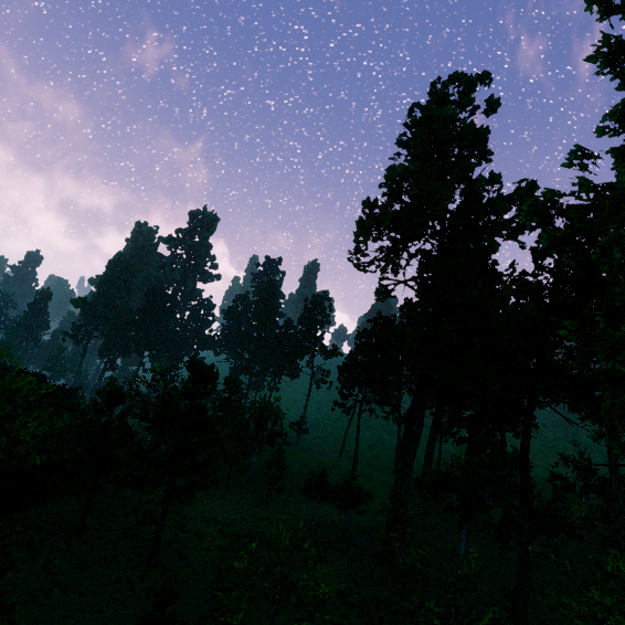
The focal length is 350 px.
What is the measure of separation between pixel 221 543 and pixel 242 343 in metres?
51.1

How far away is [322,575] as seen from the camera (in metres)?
22.1

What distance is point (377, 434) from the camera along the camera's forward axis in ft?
255

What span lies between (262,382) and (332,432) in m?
19.0

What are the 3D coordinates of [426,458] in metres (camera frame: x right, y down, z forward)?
(14.93, 19.16, 46.17)

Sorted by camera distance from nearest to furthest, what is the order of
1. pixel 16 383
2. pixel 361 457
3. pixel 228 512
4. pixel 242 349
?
pixel 16 383 < pixel 228 512 < pixel 361 457 < pixel 242 349

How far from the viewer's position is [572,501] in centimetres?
6034

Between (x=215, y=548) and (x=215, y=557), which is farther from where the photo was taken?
(x=215, y=548)

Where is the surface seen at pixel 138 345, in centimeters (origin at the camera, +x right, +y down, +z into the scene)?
(-3725, 697, 7442)

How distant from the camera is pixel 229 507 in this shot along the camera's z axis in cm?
3482

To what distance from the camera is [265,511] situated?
35990mm

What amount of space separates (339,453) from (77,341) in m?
62.7

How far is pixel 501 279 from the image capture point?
30.1 metres

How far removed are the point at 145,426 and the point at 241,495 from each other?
27.0 m

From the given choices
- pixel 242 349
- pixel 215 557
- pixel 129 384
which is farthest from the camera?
pixel 242 349

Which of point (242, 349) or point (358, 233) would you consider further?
point (242, 349)

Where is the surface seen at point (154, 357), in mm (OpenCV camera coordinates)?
(-34980, 9866, 76715)

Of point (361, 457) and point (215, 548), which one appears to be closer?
point (215, 548)

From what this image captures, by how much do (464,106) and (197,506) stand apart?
5418 centimetres

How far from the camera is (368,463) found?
63.9 m

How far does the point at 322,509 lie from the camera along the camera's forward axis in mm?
39618

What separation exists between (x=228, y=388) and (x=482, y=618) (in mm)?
42928

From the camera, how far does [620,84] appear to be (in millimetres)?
11893
